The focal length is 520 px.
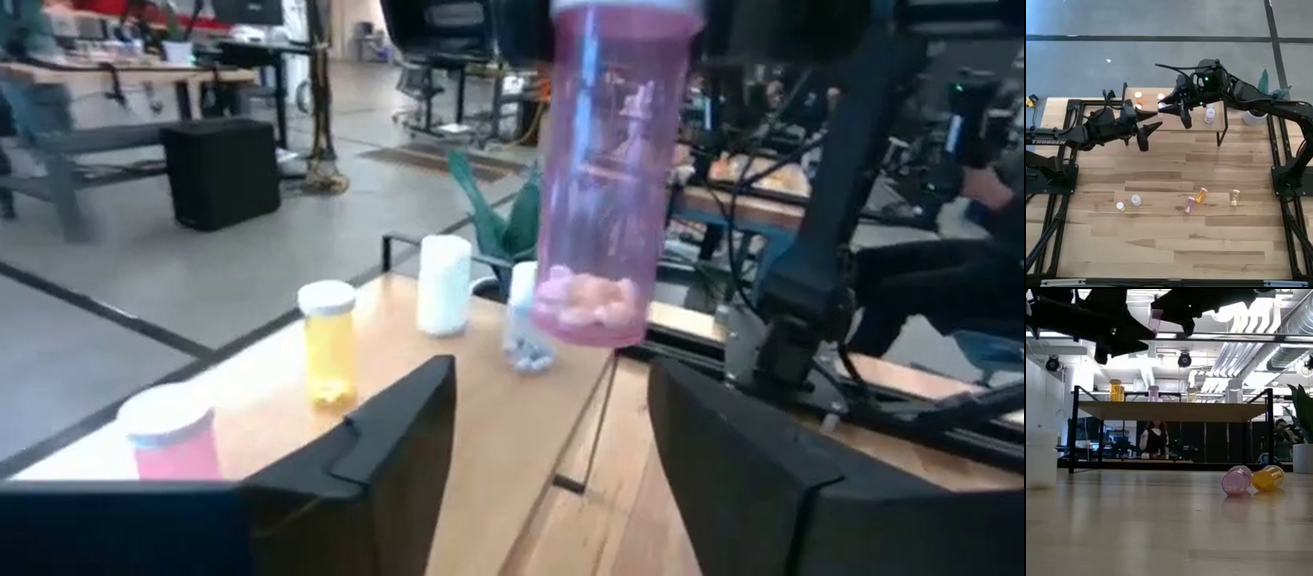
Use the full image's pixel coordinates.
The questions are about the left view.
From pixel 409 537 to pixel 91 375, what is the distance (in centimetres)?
227.4

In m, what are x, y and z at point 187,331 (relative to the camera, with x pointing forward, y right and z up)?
(2.095, -1.333, -0.161)

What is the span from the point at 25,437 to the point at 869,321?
6.892ft

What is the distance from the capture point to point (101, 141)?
108.44 inches

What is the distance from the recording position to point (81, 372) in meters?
1.805

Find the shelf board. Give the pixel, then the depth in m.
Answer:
[242,385], 0.283 m

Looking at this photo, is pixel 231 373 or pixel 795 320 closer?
pixel 231 373

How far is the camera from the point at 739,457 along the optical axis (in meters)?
0.072

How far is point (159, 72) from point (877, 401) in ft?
11.594

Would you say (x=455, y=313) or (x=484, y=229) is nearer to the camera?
(x=455, y=313)

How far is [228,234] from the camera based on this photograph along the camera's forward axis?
10.058 feet

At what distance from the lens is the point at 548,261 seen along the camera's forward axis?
0.333 ft

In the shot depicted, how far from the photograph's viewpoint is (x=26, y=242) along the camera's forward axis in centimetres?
267.1

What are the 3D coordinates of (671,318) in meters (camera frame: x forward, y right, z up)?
(0.732, 0.220, -0.038)

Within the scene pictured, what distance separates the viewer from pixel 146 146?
9.731ft

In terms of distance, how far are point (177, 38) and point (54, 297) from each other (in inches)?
75.77

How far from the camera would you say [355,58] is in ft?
19.126

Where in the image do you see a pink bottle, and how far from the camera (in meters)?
(169, 435), 0.165 meters

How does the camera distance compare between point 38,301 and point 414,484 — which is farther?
point 38,301
